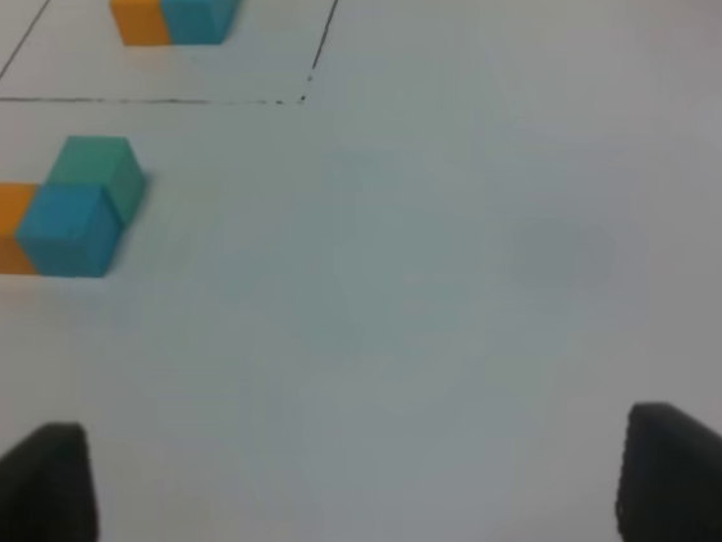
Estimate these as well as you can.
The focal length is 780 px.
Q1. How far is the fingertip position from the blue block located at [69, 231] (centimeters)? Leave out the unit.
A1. 34.0

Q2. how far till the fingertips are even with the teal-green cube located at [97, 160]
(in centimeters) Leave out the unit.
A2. 34.8

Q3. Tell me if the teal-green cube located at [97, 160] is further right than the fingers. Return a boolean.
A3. false

